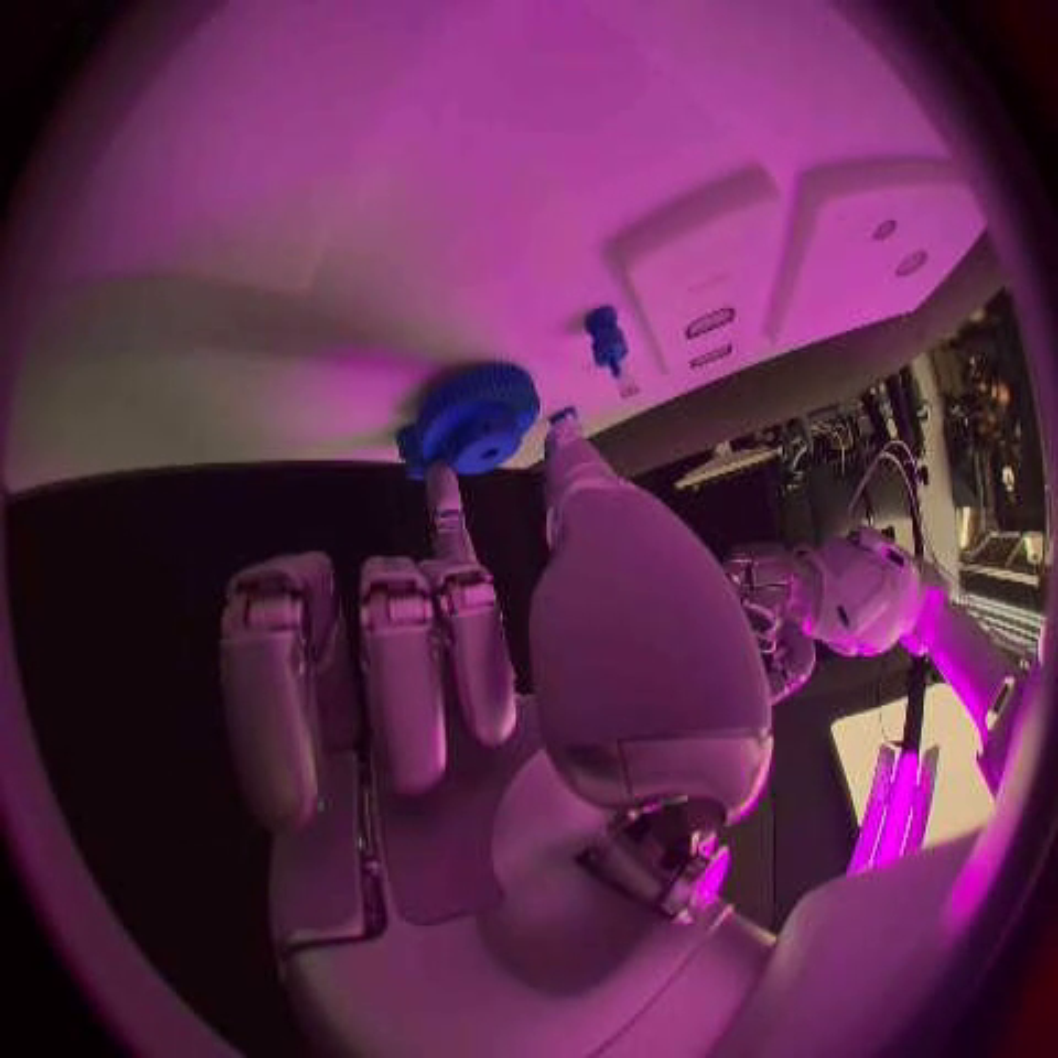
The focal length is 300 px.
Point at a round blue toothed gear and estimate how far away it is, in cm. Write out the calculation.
Position in the image: (479, 417)
Edges: (447, 379), (492, 468)
Size in the image = √((492 - 447)² + (468 - 379)²) = 100 px
True size ≈ 4.3 cm
Depth = focal length · true size / size in the image = 300 · 4.3 / 100 = 12.9 cm
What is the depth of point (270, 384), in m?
0.077
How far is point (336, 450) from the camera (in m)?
0.143
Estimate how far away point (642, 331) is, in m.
0.117
